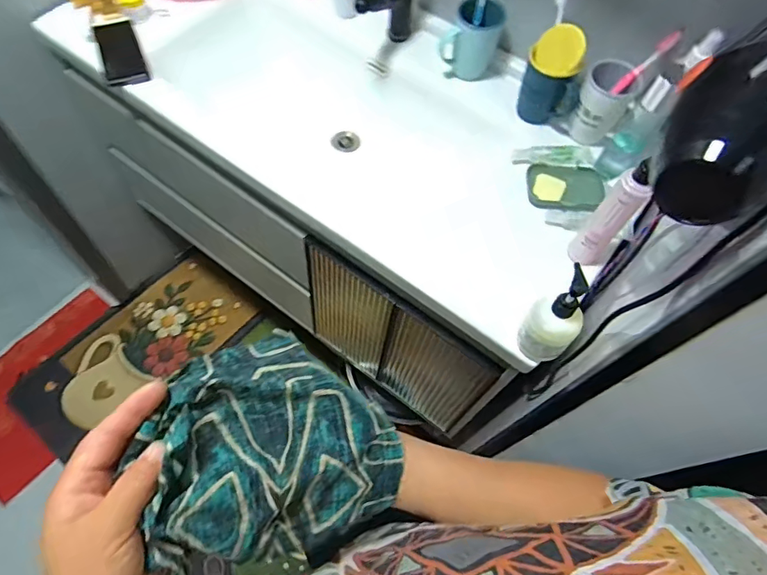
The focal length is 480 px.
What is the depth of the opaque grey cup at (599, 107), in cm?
79.4
